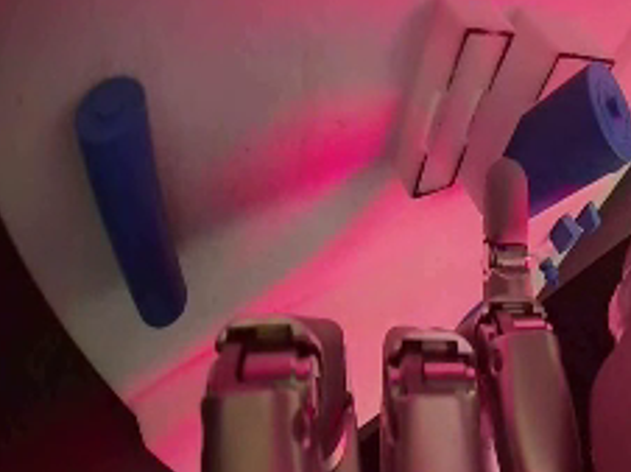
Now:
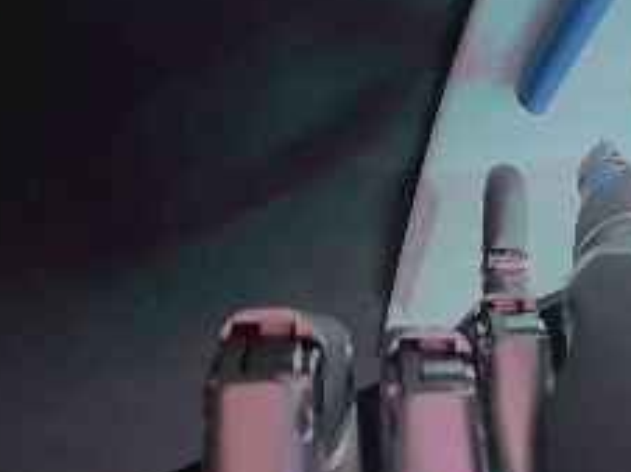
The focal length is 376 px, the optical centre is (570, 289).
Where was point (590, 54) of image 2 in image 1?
[252, 180]
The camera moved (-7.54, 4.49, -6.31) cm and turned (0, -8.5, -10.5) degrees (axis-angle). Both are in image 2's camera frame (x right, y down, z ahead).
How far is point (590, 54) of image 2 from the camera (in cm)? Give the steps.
In image 1: (252, 180)
Lens distortion: too large to triangulate
Depth by eye ≈ 15.2 cm
